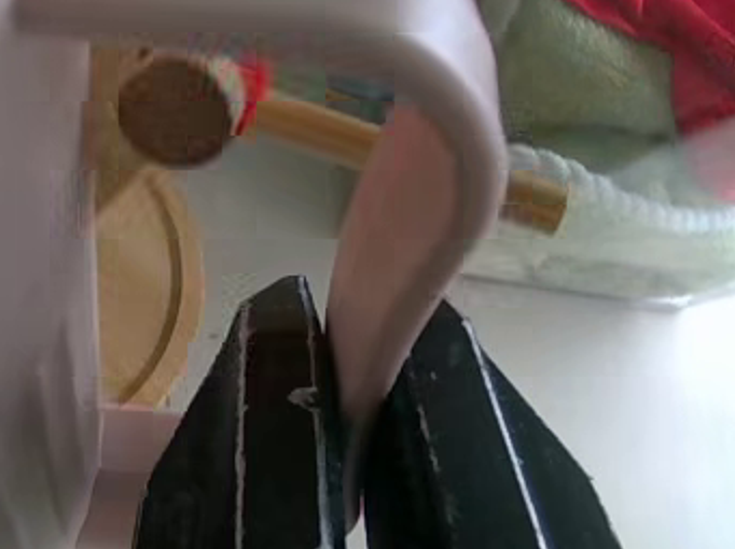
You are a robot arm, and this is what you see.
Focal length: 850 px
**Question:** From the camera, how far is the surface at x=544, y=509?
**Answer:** around 2.5 inches

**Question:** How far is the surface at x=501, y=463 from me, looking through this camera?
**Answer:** around 2.6 inches

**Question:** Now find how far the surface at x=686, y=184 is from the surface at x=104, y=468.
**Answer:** around 9.0 inches

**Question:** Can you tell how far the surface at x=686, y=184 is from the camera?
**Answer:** around 11.1 inches

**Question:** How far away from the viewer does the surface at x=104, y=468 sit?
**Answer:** around 4.1 inches

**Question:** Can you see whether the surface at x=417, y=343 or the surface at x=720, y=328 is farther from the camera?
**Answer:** the surface at x=720, y=328

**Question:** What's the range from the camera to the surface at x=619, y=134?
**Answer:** around 10.3 inches

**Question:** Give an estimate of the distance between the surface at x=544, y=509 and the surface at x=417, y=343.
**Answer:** around 0.6 inches

